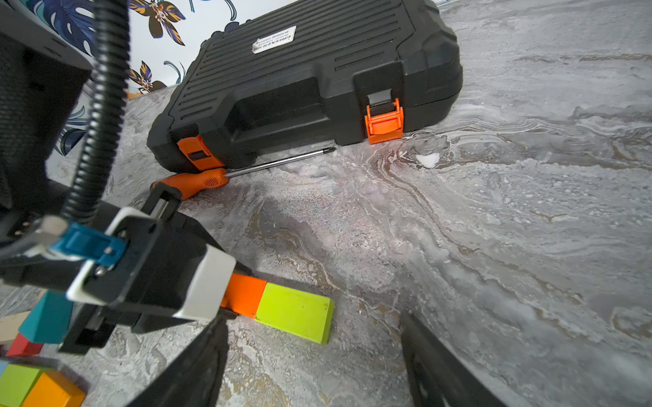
What's the span of the green block at pixel column 295, row 311 along its longest direction? (Unit: inches) No need to be exact. Format: JSON Answer: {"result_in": 2}
